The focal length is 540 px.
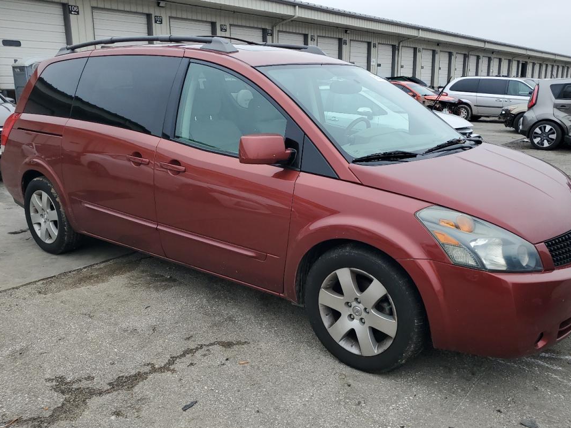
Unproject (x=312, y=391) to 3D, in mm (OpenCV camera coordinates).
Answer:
(141, 923, 2756)

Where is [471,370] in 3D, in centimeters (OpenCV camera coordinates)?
(104, 88, 296)

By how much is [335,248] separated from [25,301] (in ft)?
7.79

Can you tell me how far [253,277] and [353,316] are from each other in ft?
2.41

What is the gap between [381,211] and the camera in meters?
2.71

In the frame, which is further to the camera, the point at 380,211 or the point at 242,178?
the point at 242,178

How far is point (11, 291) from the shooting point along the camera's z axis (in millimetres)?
4052

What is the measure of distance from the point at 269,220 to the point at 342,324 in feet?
2.38

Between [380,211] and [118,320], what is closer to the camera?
[380,211]

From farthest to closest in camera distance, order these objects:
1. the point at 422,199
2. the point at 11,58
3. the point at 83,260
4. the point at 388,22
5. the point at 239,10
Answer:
1. the point at 388,22
2. the point at 239,10
3. the point at 11,58
4. the point at 83,260
5. the point at 422,199

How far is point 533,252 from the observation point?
2.50 m

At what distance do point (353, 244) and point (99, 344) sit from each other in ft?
5.45

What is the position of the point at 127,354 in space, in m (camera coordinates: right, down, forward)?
(-0.92, 0.82, 3.13)

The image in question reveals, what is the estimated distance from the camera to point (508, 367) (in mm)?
2991

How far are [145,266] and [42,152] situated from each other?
4.09 ft

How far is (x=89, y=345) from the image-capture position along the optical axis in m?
3.23

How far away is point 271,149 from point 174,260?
4.32 ft

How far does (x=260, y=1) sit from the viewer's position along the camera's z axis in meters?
19.0

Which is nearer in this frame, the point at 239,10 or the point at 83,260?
the point at 83,260

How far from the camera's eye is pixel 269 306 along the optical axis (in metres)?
3.79

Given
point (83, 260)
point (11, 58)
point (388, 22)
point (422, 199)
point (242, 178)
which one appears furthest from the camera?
point (388, 22)

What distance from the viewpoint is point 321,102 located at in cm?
335

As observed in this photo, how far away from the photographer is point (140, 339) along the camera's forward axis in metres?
3.30
